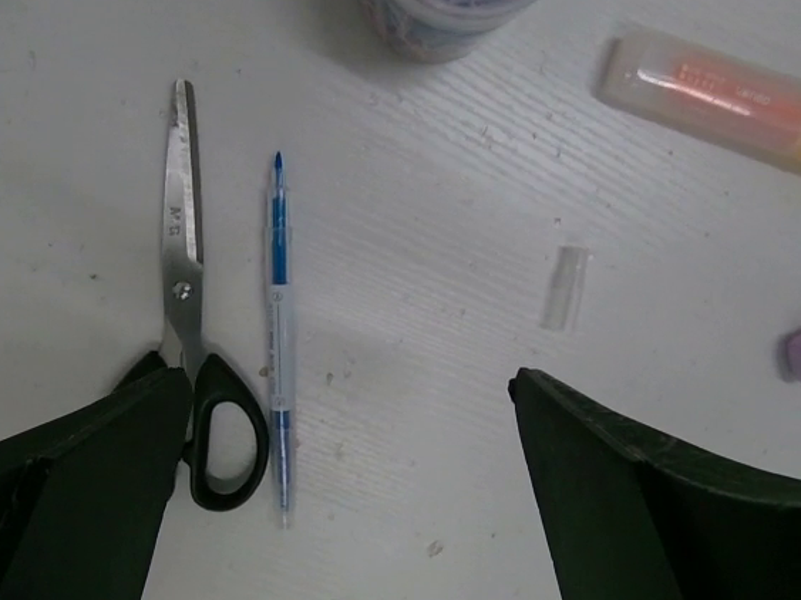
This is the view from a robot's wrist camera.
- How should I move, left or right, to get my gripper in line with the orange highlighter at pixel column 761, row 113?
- Right
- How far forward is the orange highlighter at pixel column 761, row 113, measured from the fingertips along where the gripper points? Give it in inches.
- Around 3.9 in
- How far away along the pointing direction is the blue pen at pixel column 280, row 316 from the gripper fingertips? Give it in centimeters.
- Around 5.0 cm
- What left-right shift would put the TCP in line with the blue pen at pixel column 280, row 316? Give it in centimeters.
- Left 2.8 cm
